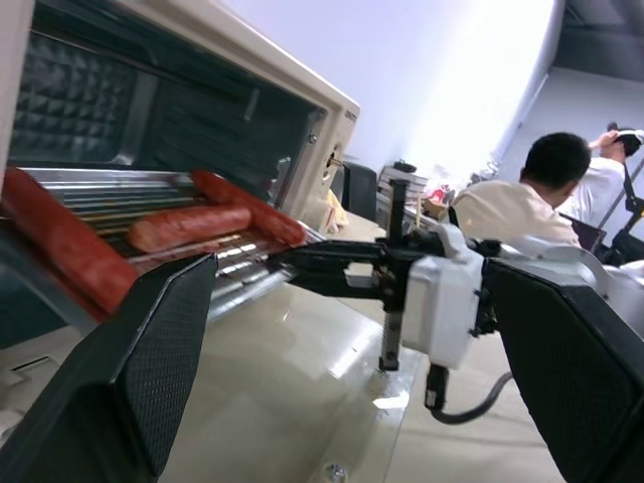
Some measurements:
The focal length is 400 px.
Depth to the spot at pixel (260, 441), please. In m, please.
Relative to the camera, the spot at pixel (260, 441) sits at a depth of 0.233 m.
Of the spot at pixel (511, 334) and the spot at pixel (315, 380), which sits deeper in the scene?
Between the spot at pixel (511, 334) and the spot at pixel (315, 380), the object deeper in the scene is the spot at pixel (315, 380).
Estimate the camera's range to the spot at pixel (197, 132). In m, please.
From the viewpoint of this photo, the spot at pixel (197, 132) is 0.420 m away.
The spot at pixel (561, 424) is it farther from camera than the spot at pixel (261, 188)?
nope
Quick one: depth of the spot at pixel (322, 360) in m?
Relative to the camera, the spot at pixel (322, 360) sits at a depth of 0.330 m.
